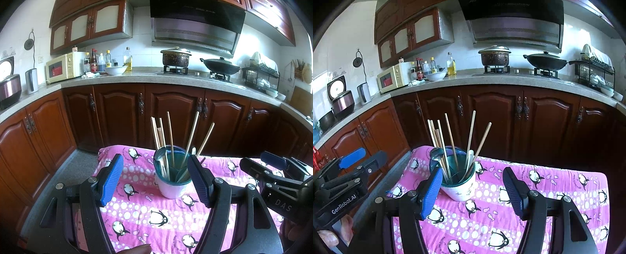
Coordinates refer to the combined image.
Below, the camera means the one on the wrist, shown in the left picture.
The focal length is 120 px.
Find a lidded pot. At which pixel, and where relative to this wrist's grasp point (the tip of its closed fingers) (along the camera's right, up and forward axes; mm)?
(175, 57), offset (152, 542, 632)

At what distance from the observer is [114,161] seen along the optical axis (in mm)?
102

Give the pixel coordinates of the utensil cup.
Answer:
[172,188]

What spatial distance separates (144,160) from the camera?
1.385 ft

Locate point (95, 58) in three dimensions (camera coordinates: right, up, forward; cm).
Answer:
(-57.4, 67.8, 92.8)

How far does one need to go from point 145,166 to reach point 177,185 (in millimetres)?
175

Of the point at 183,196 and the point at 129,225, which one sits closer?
the point at 129,225

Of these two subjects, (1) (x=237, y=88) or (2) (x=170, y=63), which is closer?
(1) (x=237, y=88)

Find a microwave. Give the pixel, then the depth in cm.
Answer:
(64, 67), 85.4 cm

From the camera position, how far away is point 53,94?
28.35 inches

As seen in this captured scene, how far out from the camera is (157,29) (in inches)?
34.02

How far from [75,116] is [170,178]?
1.006m

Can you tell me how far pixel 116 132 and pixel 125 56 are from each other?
711 mm

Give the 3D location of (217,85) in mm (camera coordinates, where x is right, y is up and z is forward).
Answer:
(391, 266, 652)

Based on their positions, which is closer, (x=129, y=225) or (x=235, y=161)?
(x=129, y=225)

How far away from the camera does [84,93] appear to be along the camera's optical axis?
0.805 metres

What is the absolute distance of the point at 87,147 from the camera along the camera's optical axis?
1.108 m

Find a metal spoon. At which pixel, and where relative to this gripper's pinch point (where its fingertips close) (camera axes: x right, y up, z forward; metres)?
(161, 156), offset (0.018, -0.039, 0.175)

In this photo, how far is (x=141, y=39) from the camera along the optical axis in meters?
1.017

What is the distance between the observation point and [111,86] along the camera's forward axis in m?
0.764

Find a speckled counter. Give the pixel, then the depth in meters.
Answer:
(137, 79), 0.707 meters

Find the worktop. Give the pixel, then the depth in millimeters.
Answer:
[141,207], 294 millimeters

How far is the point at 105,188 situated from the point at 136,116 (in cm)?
80.4
